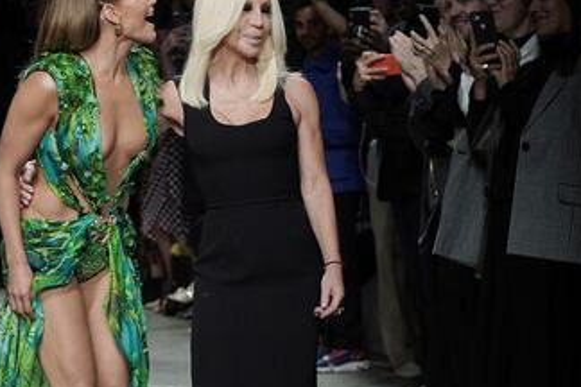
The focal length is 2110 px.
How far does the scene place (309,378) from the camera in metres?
5.47

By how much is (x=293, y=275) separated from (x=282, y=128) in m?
0.38

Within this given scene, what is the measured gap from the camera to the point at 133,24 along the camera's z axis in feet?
18.1

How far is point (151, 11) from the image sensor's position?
18.2 feet

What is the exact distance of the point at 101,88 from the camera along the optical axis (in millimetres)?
5519

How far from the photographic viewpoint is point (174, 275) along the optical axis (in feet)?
38.4

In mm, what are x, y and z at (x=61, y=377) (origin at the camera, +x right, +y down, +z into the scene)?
(-595, 479, 5482)

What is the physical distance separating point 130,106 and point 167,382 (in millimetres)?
3812

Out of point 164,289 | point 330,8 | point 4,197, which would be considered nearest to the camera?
point 4,197

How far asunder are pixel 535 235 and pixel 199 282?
116 centimetres

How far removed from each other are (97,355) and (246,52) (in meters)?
0.89

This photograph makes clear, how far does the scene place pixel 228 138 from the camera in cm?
544

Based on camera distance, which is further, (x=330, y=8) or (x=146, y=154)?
(x=330, y=8)

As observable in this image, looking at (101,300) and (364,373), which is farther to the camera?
(364,373)

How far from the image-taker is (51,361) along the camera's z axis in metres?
5.50

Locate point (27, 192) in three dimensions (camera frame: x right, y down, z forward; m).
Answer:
(-0.69, 0.00, 5.50)

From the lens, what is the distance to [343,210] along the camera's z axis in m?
9.54

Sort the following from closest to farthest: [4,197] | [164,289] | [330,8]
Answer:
[4,197]
[330,8]
[164,289]

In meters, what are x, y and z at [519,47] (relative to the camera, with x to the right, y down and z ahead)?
(0.71, -0.46, 6.67)

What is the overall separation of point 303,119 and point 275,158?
0.13 meters

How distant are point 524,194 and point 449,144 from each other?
3.00ft

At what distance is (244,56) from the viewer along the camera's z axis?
546 cm

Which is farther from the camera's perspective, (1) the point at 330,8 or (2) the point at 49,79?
(1) the point at 330,8
